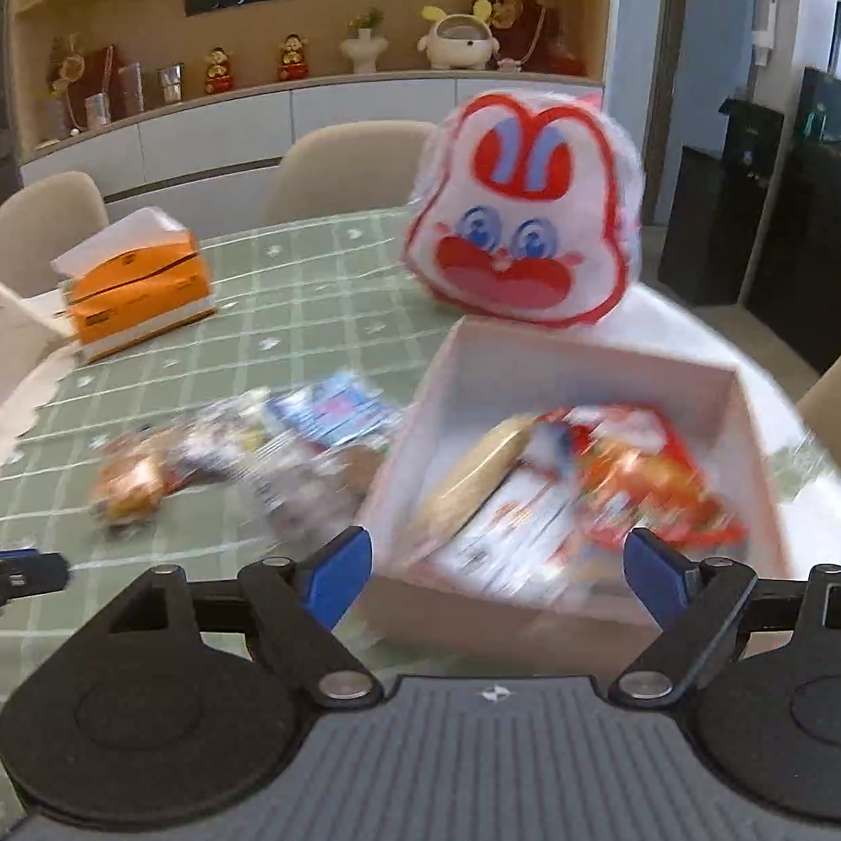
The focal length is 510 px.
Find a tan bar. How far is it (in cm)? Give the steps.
Position in the image: (483, 466)
Edge pixels: (460, 460), (495, 490)
Span in pixels = √((495 - 460)² + (490 - 460)²) = 46 px
Physical span ≈ 2.7 cm
Distance = focal length · physical span / span in pixels = 510 · 2.7 / 46 = 29.9 cm
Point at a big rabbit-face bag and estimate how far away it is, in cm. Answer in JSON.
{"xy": [524, 227], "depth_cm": 40.6}
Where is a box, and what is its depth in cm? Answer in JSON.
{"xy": [756, 432], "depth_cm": 27.6}
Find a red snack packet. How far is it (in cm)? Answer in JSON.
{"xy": [654, 473], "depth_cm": 27.4}
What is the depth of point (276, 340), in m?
0.44
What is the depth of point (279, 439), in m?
0.30
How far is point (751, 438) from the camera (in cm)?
28.2
